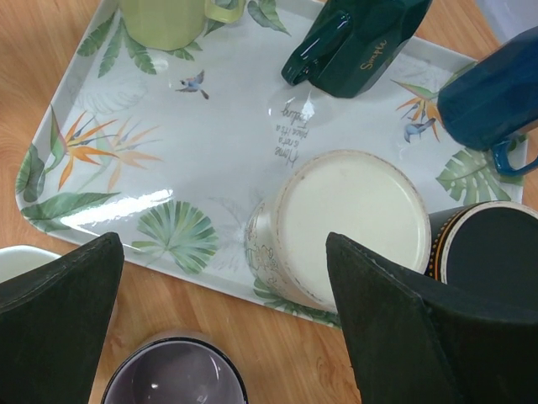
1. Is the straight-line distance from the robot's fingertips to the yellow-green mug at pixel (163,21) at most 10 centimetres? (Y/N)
N
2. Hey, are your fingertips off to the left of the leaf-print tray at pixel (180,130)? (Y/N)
N
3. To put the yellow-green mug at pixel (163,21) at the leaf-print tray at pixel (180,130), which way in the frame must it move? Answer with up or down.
down
